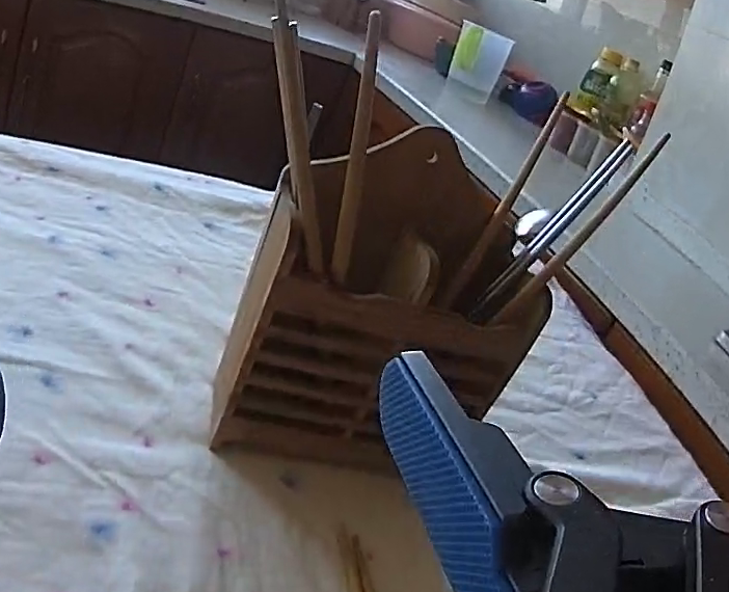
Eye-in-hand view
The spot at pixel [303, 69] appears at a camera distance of 1.32 metres.
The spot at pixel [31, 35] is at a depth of 1.08 metres.
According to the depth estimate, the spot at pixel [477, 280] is 0.37 metres from the camera.
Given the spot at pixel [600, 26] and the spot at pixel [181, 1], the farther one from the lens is the spot at pixel [600, 26].
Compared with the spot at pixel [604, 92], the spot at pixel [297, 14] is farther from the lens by 0.25 metres.
